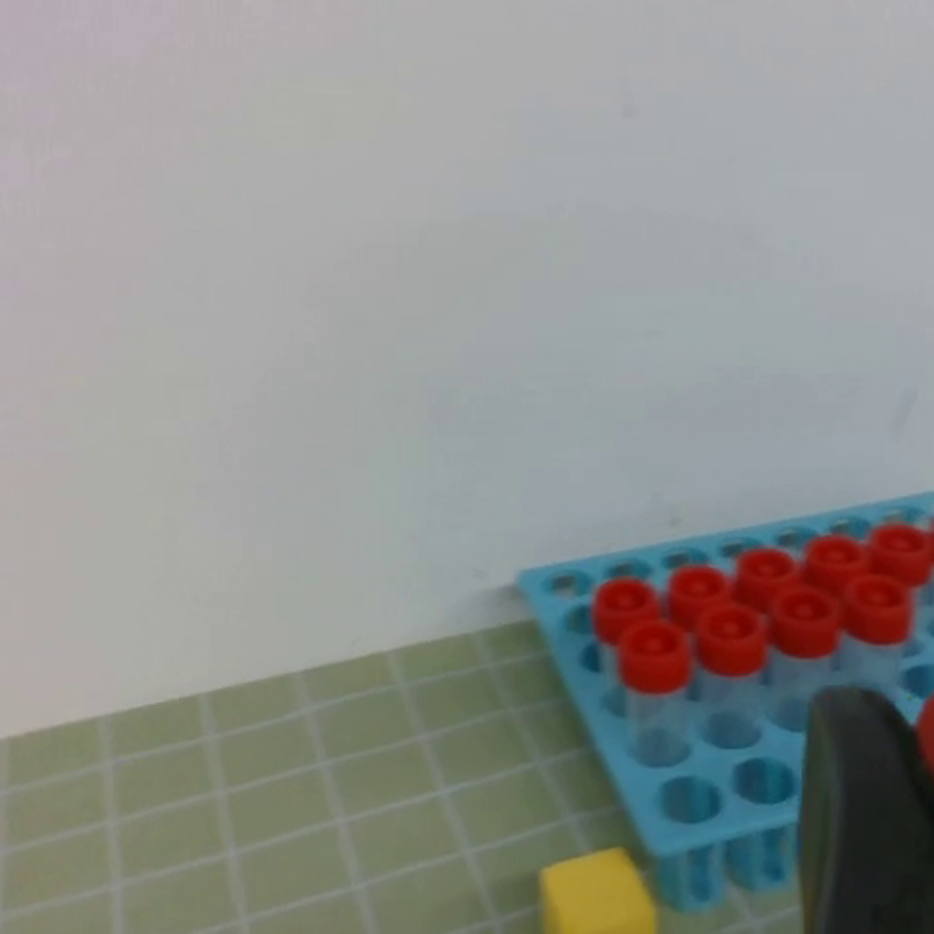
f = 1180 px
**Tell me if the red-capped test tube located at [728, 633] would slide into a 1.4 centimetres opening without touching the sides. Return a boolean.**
false

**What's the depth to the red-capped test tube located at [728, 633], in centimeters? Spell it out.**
fifty-two centimetres

